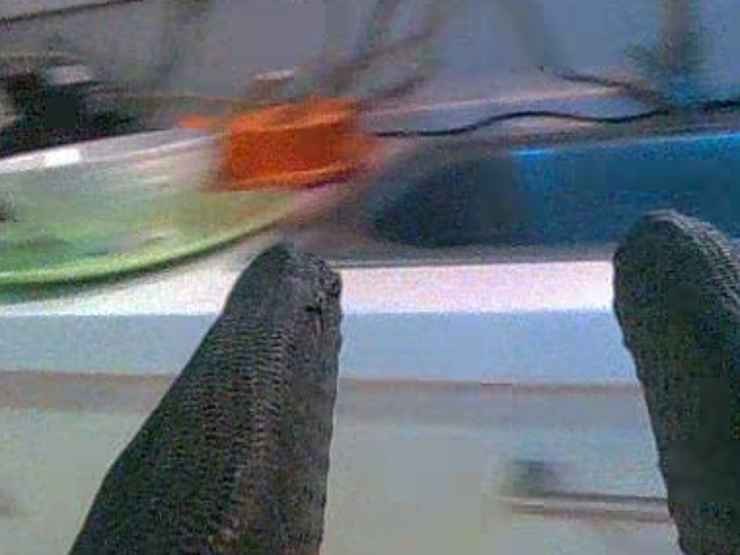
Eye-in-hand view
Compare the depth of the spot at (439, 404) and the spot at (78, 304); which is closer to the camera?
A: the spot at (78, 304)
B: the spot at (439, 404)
B
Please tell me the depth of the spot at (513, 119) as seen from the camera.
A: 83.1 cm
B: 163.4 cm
A
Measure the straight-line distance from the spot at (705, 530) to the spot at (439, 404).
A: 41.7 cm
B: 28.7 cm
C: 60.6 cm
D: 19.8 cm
B
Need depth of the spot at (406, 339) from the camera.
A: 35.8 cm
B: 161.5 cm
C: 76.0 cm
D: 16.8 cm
A
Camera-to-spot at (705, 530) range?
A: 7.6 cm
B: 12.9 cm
A
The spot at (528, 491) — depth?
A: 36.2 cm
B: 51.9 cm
A
